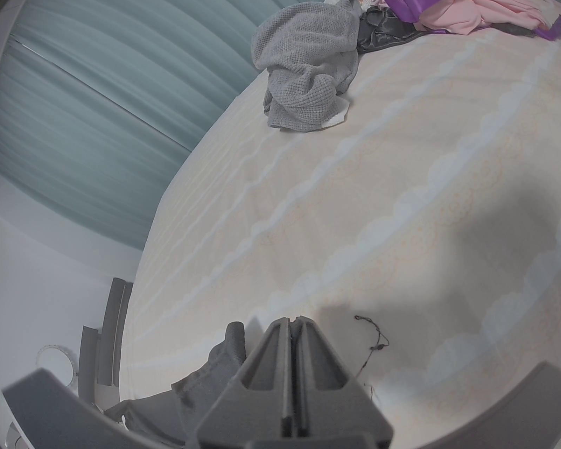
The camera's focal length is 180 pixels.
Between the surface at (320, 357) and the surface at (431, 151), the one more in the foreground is the surface at (320, 357).
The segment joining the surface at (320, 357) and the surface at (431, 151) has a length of 5.2 inches.
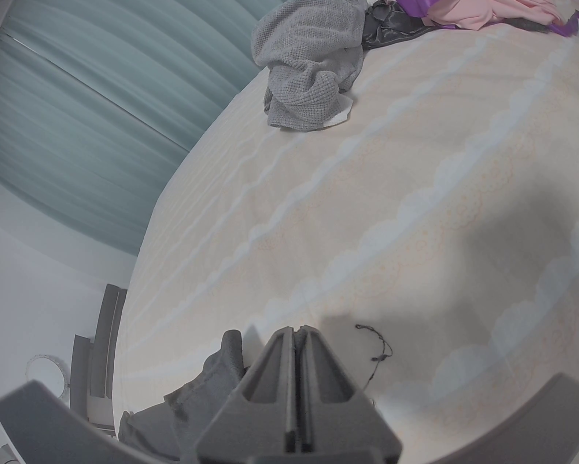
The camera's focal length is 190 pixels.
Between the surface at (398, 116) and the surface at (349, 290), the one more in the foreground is the surface at (349, 290).
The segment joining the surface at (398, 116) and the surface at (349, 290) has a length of 5.4 inches.
